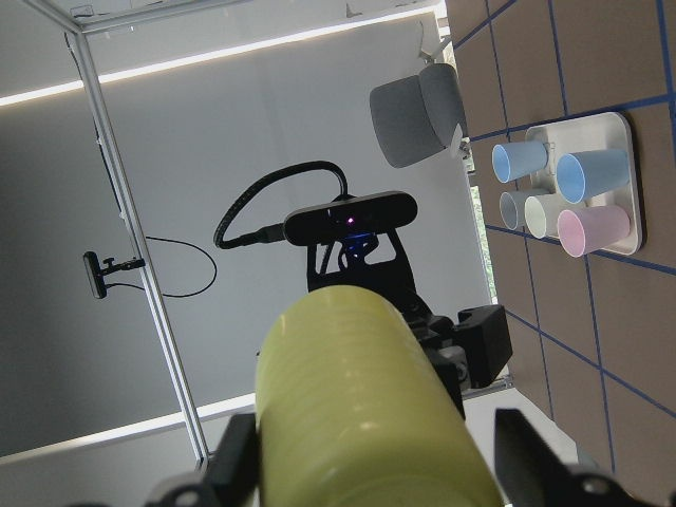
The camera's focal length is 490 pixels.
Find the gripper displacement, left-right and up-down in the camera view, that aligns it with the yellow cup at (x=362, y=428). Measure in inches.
0.3 to the left / 0.9 up
